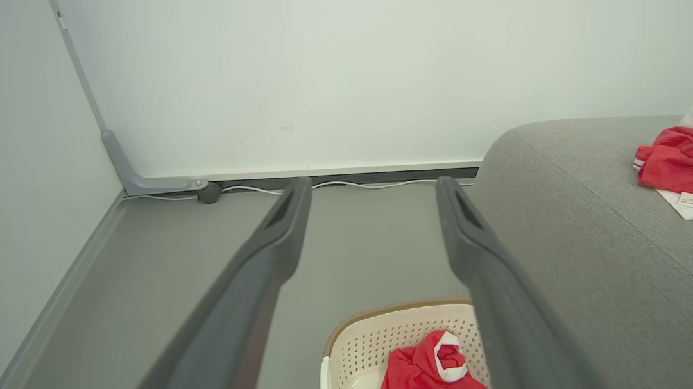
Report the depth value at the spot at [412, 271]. Maybe 72.5 centimetres.
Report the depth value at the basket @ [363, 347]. Maybe 50.9 centimetres.
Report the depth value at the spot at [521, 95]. Maybe 85.3 centimetres.
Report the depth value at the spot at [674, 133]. Maybe 43.3 centimetres.
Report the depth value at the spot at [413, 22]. Maybe 69.3 centimetres.
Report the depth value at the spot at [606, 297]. Maybe 42.1 centimetres.
